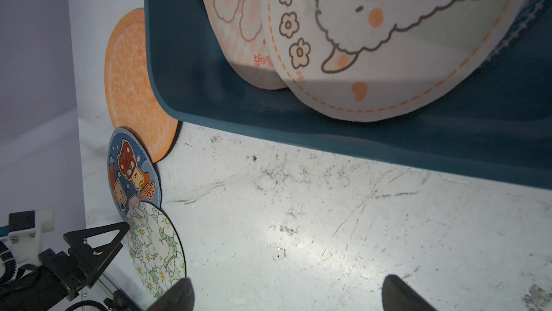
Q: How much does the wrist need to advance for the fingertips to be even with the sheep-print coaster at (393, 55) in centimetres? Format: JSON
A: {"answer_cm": 11.0}
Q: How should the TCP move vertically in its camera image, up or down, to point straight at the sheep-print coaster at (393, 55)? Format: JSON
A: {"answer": "up"}
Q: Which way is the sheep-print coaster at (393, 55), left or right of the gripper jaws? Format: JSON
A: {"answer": "right"}
